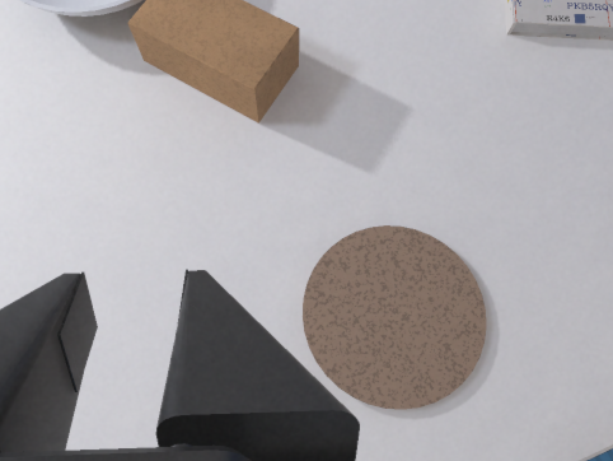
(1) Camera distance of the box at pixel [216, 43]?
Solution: 315 millimetres.
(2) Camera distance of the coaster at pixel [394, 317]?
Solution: 307 millimetres.
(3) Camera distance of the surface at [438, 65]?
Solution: 360 millimetres.
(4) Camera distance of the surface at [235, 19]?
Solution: 320 millimetres.
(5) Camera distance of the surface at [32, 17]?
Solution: 365 millimetres.
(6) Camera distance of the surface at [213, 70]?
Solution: 314 millimetres.
